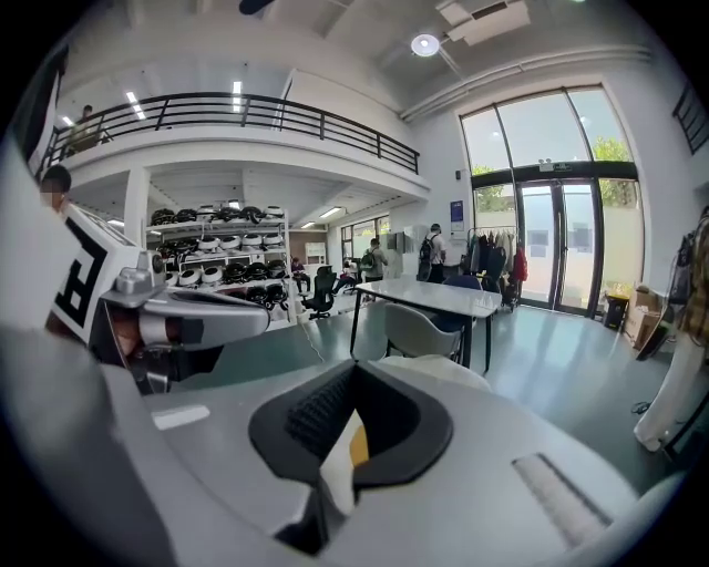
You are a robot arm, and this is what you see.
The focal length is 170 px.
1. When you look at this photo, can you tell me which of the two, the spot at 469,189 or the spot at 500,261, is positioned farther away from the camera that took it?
I'd go with the spot at 469,189.
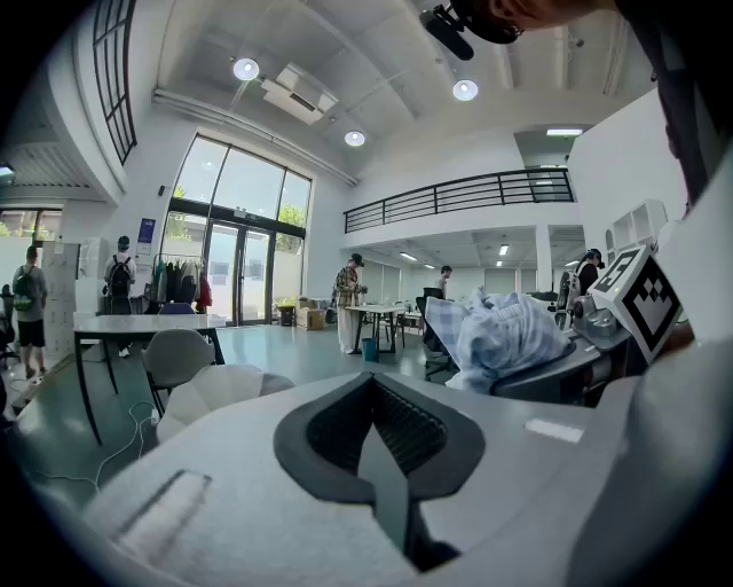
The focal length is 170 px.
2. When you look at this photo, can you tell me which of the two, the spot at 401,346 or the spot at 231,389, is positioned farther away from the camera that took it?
I'd go with the spot at 401,346.
